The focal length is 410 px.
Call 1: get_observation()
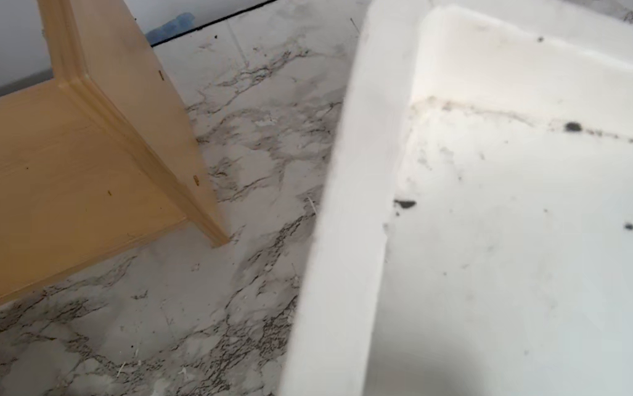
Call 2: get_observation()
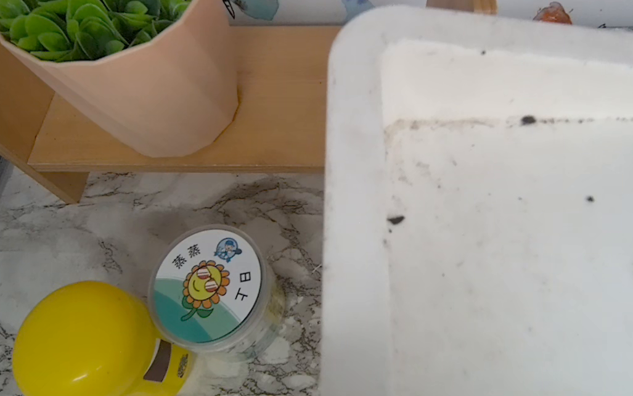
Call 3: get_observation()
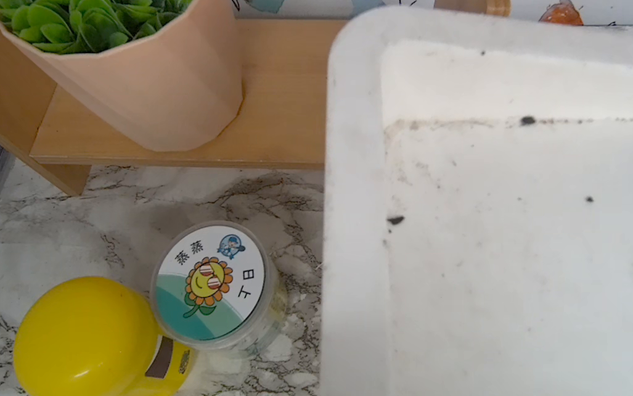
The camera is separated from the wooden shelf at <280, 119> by 35 cm.
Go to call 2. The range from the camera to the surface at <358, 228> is 10 cm.
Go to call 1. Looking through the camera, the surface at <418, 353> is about 10 cm away.
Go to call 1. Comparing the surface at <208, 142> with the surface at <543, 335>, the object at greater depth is the surface at <208, 142>.
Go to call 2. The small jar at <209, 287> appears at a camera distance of 29 cm.
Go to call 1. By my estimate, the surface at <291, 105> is 42 cm from the camera.
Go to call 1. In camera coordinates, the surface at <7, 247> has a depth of 30 cm.
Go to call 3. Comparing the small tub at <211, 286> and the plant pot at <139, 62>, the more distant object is the small tub.
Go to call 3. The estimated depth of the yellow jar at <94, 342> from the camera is 26 cm.
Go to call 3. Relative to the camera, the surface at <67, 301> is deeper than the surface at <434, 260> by 14 cm.
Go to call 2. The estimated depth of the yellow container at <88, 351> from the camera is 26 cm.
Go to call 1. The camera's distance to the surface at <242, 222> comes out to 38 cm.
